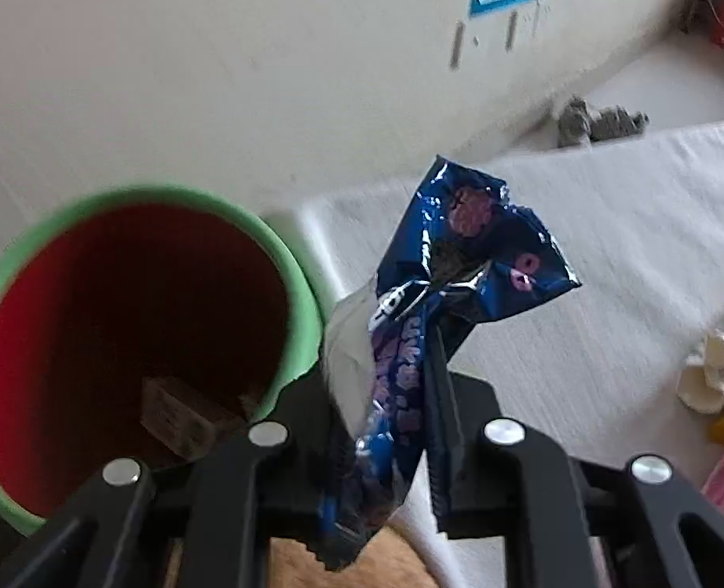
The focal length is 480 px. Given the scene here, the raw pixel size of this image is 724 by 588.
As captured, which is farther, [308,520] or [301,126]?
[301,126]

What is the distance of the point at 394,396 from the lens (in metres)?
0.093

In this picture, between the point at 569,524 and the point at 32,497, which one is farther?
the point at 32,497

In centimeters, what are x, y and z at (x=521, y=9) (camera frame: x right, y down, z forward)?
(30.3, -53.7, 77.6)

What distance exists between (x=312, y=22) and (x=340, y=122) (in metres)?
0.176

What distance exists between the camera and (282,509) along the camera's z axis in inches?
2.80

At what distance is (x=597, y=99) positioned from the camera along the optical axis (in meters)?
1.279

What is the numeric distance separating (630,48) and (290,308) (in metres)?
1.739

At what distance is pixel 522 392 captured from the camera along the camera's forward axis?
263 mm

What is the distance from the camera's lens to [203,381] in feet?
1.366

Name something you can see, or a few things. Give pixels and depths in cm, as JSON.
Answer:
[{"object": "crumpled dark blue snack wrapper", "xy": [454, 292], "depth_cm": 12.0}]

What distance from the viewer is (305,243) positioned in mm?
312

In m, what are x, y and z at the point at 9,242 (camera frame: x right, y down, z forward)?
(-0.372, -0.038, 0.409)

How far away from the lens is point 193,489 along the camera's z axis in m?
0.076

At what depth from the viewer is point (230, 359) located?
399 mm

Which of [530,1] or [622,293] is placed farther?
[530,1]

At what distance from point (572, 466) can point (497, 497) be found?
13 millimetres

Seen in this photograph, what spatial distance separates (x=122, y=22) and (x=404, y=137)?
1.736 ft
